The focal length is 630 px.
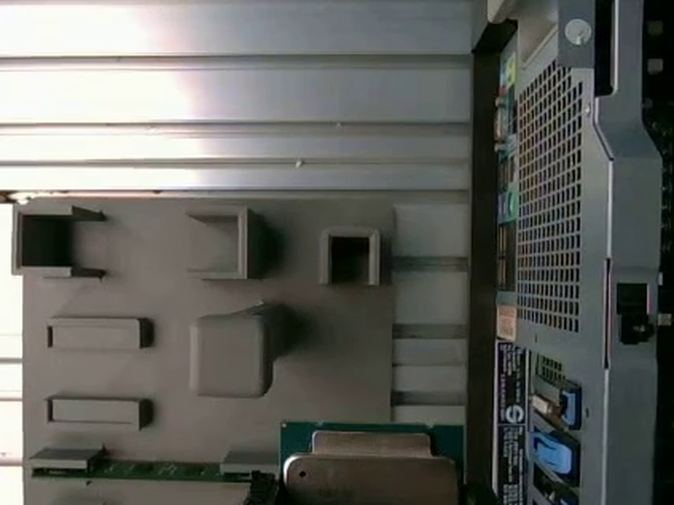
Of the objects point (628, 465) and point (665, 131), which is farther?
point (665, 131)

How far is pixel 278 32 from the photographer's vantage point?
38.0cm

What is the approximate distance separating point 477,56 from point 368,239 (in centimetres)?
12.1

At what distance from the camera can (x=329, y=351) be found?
0.37 metres

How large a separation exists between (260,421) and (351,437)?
0.22 m

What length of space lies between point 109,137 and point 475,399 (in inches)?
10.39

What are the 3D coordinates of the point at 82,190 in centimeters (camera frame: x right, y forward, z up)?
(-15.3, 38.1, 3.7)

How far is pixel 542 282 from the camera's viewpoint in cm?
27.3

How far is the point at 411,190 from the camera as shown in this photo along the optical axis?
1.229ft

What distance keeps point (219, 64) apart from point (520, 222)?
0.20 m

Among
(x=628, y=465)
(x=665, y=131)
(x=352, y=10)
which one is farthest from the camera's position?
(x=352, y=10)

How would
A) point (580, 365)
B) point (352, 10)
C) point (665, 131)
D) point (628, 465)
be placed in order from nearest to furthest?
point (628, 465), point (580, 365), point (665, 131), point (352, 10)

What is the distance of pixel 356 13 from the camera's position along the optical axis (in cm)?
37.9

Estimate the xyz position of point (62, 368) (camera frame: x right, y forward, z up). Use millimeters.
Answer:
(-162, 368, -69)

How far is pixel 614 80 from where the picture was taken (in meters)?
0.22

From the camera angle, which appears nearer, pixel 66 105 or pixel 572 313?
pixel 572 313

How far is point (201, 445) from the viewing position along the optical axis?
14.44 inches

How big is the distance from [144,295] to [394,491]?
25.8 cm

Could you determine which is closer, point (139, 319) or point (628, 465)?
point (628, 465)

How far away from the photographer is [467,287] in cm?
35.6

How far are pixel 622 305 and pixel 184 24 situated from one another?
0.30 m

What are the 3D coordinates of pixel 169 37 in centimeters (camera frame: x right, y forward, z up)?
(-9.9, 38.2, 12.7)

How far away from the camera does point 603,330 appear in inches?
8.05
